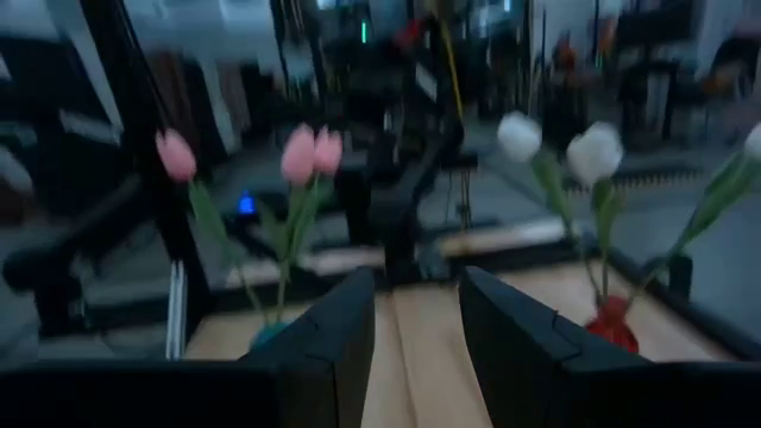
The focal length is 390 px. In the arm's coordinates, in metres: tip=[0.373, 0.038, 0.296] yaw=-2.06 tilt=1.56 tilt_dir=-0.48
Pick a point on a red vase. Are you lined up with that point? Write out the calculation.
Red vase: at (609, 326)
Spot straight below the gripper: below the image
Error right in the image ≈ 0.200 m
Error up in the image ≈ 0.247 m
Image right, in the arm's axes = (cos(yaw), sin(yaw)) = (cos(-2.06), sin(-2.06)) = (-0.470, -0.883)
Image up, in the arm's axes = (-sin(yaw), cos(yaw)) = (0.883, -0.470)
Move = error right × image right + error up × image up = 0.200 × (-0.470, -0.883) + 0.247 × (0.883, -0.470) = (0.124, -0.293) m
Target = tip + move = (0.373, 0.038) + (0.124, -0.293) = (0.497, -0.255) m
Length of the move = √(0.124² + (-0.293)²) = 0.318 m
Lined up (within 0.02 m)? 0.318 ≥ 0.02, so no
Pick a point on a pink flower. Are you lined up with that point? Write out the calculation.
Pink flower: at (175, 153)
Spot straight below the gripper: below the image
Error right in the image ≈ -0.248 m
Error up in the image ≈ 0.330 m
Image right, in the arm's axes = (cos(yaw), sin(yaw)) = (cos(-2.06), sin(-2.06)) = (-0.470, -0.883)
Image up, in the arm's axes = (-sin(yaw), cos(yaw)) = (0.883, -0.470)
Move = error right × image right + error up × image up = -0.248 × (-0.470, -0.883) + 0.330 × (0.883, -0.470) = (0.408, 0.064) m
Target = tip + move = (0.373, 0.038) + (0.408, 0.064) = (0.781, 0.102) m
Length of the move = √(0.408² + 0.064²) = 0.413 m
Lined up (within 0.02 m)? 0.413 ≥ 0.02, so no
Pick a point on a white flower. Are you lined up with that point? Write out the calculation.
White flower: at (596, 149)
Spot straight below the gripper: below the image
Error right in the image ≈ 0.144 m
Error up in the image ≈ 0.189 m
Image right, in the arm's axes = (cos(yaw), sin(yaw)) = (cos(-2.06), sin(-2.06)) = (-0.470, -0.883)
Image up, in the arm's axes = (-sin(yaw), cos(yaw)) = (0.883, -0.470)
Move = error right × image right + error up × image up = 0.144 × (-0.470, -0.883) + 0.189 × (0.883, -0.470) = (0.099, -0.216) m
Target = tip + move = (0.373, 0.038) + (0.099, -0.216) = (0.472, -0.178) m
Length of the move = √(0.099² + (-0.216)²) = 0.238 m
Lined up (within 0.02 m)? 0.238 ≥ 0.02, so no
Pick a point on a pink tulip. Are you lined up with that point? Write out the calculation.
Pink tulip: at (297, 165)
Spot straight below the gripper: below the image
Error right in the image ≈ -0.099 m
Error up in the image ≈ 0.271 m
Image right, in the arm's axes = (cos(yaw), sin(yaw)) = (cos(-2.06), sin(-2.06)) = (-0.470, -0.883)
Image up, in the arm's axes = (-sin(yaw), cos(yaw)) = (0.883, -0.470)
Move = error right × image right + error up × image up = -0.099 × (-0.470, -0.883) + 0.271 × (0.883, -0.470) = (0.286, -0.040) m
Target = tip + move = (0.373, 0.038) + (0.286, -0.040) = (0.659, -0.002) m
Length of the move = √(0.286² + (-0.040)²) = 0.289 m
Lined up (within 0.02 m)? 0.289 ≥ 0.02, so no
